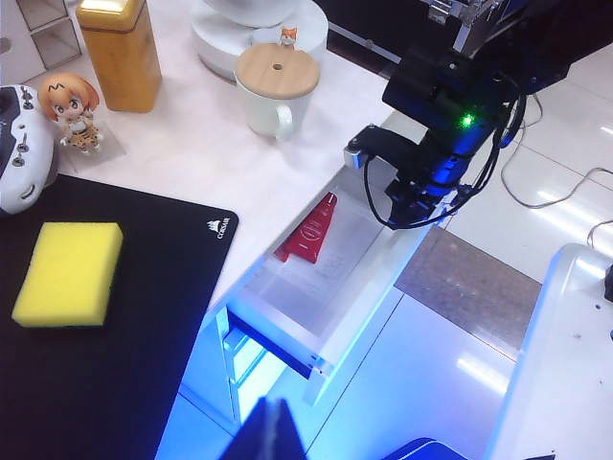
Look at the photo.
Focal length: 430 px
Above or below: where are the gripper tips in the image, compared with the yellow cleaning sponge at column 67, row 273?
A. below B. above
A
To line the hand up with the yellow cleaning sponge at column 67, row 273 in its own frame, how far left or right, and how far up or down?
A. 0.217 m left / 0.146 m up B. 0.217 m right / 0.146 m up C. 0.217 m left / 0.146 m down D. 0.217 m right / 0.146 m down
C
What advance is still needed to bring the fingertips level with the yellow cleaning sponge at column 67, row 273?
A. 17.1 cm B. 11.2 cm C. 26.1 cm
C
